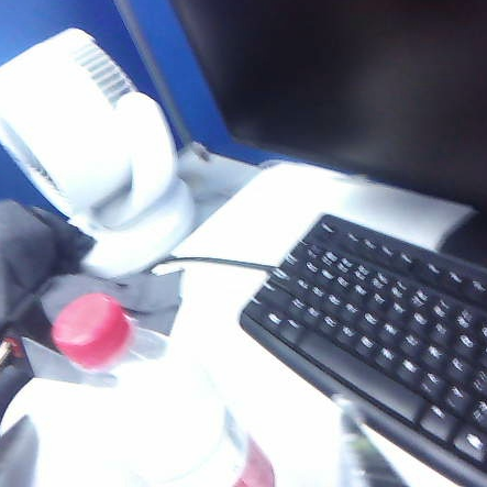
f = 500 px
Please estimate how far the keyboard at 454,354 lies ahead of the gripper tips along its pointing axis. About 20.5 cm along the axis.
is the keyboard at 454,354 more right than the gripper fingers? Yep.
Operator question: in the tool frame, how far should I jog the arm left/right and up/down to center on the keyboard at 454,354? You'd move 16.8 cm to the right and 19.5 cm down.
